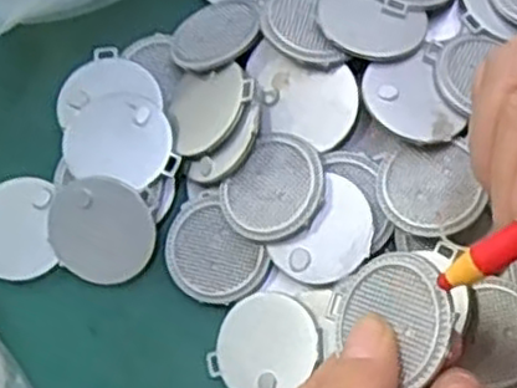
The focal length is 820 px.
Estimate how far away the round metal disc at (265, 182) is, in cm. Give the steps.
Opposite edges: (272, 133), (272, 242)
Actual size ~ 4.0 cm
Size in the image = 242 - 133 = 109 px
Depth = focal length * actual size / size in the image = 820 * 4.0 / 109 = 30.1 cm
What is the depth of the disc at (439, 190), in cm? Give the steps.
Opposite edges: (378, 195), (486, 195)
Actual size ~ 3.9 cm
Size in the image = 486 - 378 = 108 px
Depth = focal length * actual size / size in the image = 820 * 3.9 / 108 = 29.6 cm
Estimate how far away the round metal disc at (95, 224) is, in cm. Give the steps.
Opposite edges: (101, 176), (101, 285)
Actual size ~ 4.2 cm
Size in the image = 285 - 176 = 109 px
Depth = focal length * actual size / size in the image = 820 * 4.2 / 109 = 31.6 cm
